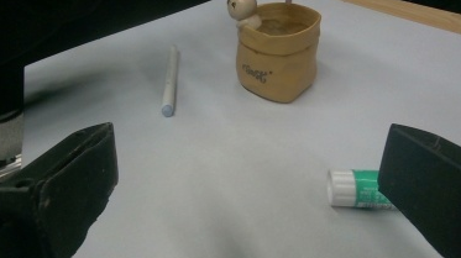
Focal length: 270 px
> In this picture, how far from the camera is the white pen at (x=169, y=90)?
Maybe 30.9 cm.
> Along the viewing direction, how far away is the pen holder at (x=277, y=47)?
I'd estimate 23.3 cm.
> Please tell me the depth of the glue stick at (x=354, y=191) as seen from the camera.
It's 17.4 cm away.
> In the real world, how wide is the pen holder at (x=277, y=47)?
Around 7.5 cm, I'd say.
